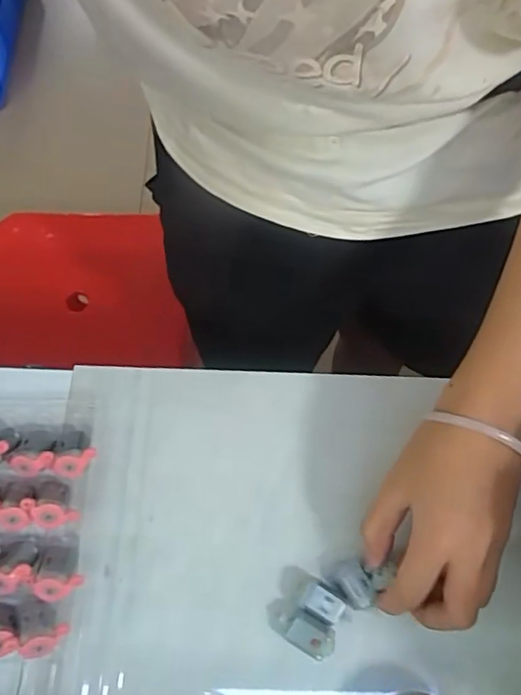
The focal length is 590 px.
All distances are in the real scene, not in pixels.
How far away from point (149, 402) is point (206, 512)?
88mm

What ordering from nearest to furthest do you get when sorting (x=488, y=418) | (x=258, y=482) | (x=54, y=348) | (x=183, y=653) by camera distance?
(x=488, y=418) < (x=183, y=653) < (x=258, y=482) < (x=54, y=348)

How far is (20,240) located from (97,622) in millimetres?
642

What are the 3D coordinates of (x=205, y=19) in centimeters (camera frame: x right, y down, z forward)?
(-2.0, -12.1, 22.7)

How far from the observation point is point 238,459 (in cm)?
39.8

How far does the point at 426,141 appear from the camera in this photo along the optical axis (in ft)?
1.102

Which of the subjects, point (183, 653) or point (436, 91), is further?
point (183, 653)

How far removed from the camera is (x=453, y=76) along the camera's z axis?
0.270 meters

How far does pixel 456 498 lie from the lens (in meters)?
0.304

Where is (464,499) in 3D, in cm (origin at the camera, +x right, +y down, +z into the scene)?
(10.6, 8.0, 30.3)

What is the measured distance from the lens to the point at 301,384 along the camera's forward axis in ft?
1.379

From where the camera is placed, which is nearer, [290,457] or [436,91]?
[436,91]

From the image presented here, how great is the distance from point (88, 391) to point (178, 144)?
0.586ft

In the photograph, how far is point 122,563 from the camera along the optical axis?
1.202 ft

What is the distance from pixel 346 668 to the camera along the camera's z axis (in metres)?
0.336

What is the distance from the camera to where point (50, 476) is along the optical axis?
38.4cm

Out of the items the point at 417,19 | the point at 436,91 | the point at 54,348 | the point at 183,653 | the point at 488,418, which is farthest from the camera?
the point at 54,348

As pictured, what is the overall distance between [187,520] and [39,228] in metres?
0.618

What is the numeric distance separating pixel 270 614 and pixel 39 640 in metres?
0.133

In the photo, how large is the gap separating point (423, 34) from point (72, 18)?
76.79 inches

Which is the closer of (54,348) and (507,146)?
(507,146)

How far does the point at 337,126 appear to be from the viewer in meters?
0.309

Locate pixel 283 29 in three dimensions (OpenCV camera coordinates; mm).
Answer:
(8, -115, 223)
